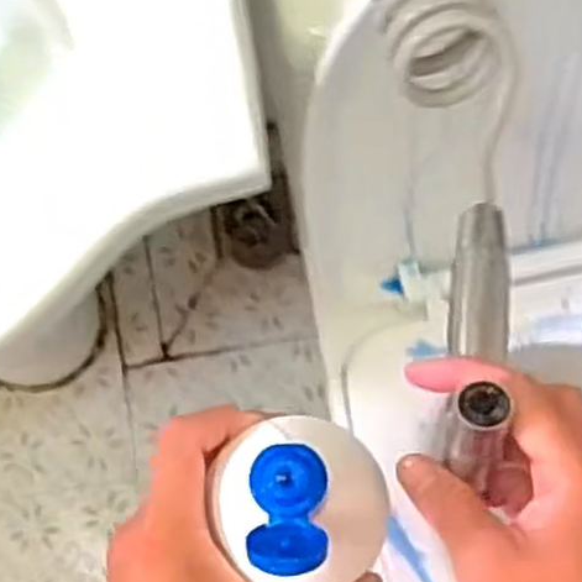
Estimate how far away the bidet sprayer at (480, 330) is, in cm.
39.7
